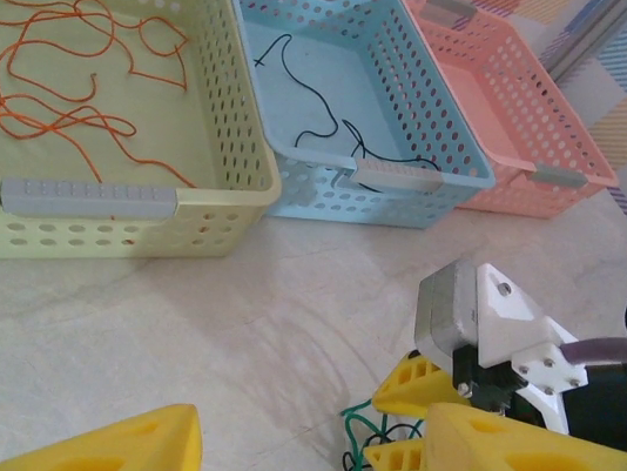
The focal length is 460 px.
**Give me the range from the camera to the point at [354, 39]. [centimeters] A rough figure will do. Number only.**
56

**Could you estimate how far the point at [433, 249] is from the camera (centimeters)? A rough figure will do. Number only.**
44

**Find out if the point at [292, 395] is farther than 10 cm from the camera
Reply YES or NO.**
YES

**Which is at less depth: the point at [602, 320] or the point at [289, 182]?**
point at [289, 182]

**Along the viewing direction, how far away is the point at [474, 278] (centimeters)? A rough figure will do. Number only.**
19

